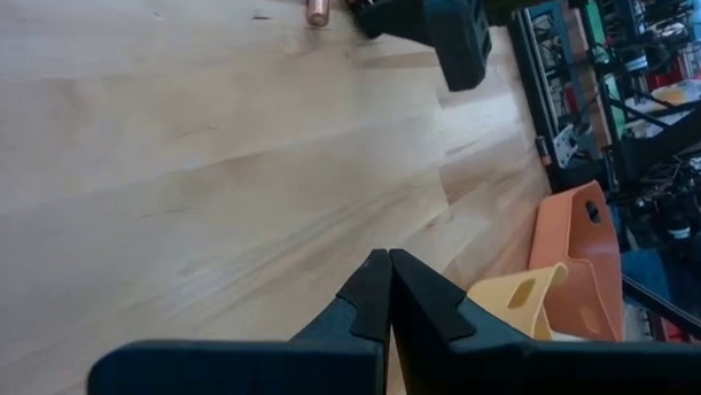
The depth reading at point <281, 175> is 8.3 inches.
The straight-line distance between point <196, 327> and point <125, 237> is 1.9 inches.
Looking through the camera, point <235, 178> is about 7.5 inches away.
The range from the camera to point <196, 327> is 6.4 inches.
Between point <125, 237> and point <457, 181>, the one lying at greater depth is point <457, 181>.
